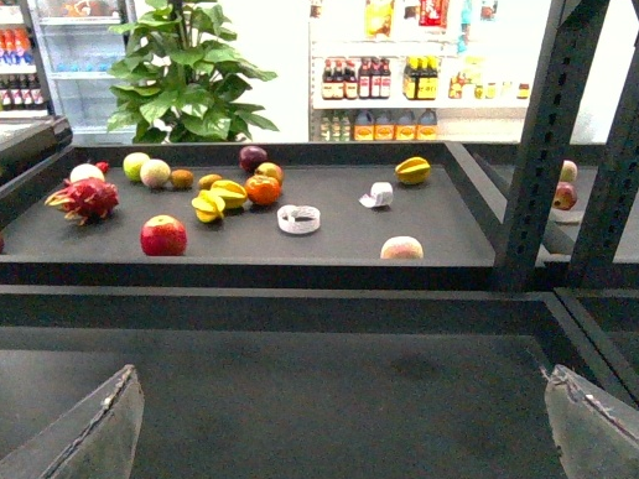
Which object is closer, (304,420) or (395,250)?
(304,420)

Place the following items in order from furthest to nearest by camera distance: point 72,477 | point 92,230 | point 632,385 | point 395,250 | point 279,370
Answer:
point 92,230, point 395,250, point 279,370, point 632,385, point 72,477

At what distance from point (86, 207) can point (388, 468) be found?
959 mm

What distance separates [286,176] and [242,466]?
0.965 m

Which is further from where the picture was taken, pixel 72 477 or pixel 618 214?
pixel 618 214

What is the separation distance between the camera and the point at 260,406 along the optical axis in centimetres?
66.8

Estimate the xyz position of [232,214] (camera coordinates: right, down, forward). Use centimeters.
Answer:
(-21.7, -6.1, 121.9)

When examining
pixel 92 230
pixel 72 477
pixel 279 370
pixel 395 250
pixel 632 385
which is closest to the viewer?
pixel 72 477

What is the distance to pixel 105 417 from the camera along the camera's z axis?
77 mm

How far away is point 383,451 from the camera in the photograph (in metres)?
0.610

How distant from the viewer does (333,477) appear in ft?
1.889

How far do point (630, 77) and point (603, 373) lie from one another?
39.3 centimetres

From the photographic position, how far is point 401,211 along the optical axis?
1.227 meters

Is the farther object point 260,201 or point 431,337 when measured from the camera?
point 260,201

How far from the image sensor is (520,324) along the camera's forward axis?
789 millimetres

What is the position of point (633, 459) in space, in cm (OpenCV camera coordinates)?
(4.9, 3.4, 7.7)

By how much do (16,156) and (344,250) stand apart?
3.259ft

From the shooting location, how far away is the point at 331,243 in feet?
3.580

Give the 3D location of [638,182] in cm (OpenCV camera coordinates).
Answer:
(46.5, -8.2, 74.6)

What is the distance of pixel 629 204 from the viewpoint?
0.764 metres

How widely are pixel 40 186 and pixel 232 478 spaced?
1.109 metres

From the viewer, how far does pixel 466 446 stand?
24.40 inches

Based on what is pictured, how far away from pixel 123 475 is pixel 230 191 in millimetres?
1178
